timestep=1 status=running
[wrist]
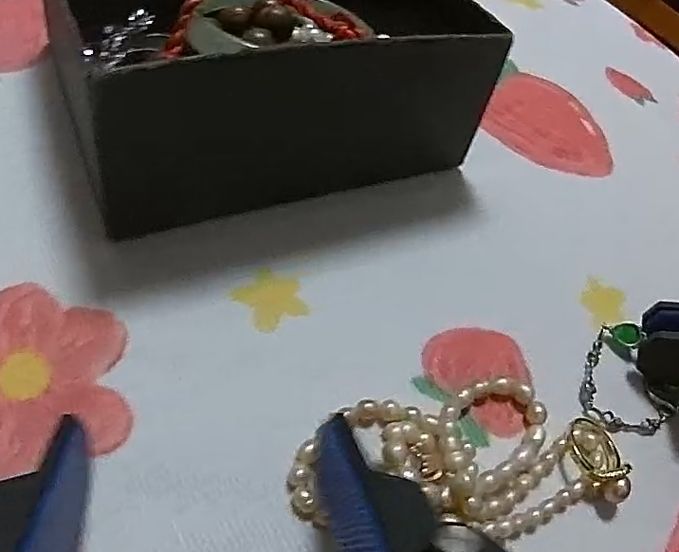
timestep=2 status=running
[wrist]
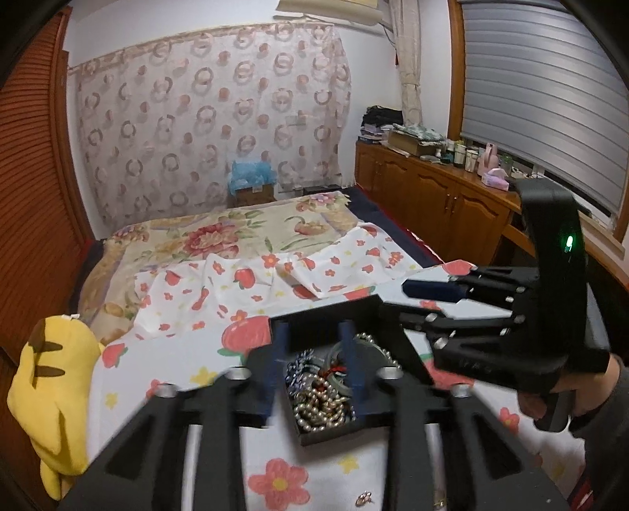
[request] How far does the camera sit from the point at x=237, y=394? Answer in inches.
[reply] 2.9 inches
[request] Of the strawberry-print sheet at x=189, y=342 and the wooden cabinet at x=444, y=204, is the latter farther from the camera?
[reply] yes
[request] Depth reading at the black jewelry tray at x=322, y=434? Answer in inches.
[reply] 6.4 inches
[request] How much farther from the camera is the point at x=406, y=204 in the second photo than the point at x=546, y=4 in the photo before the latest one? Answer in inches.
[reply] 51.5 inches
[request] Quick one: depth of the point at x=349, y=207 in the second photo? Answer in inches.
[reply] 50.1 inches
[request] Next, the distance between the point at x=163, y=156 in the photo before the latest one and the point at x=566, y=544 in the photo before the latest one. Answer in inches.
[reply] 5.6 inches
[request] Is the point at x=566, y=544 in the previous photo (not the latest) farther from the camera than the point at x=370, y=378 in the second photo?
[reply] yes
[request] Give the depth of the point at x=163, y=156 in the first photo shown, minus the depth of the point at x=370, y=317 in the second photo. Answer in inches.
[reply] -5.6 inches
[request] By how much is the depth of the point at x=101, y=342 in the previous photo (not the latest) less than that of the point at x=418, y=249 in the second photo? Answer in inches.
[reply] 31.7 inches
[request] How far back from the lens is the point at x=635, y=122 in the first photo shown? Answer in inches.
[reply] 10.8 inches
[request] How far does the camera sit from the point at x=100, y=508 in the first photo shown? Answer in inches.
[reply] 4.3 inches
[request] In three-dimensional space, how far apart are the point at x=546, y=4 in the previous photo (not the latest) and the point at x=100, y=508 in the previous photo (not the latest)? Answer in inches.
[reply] 15.3 inches
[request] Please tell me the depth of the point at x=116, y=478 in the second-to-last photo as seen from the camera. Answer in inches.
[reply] 4.5 inches
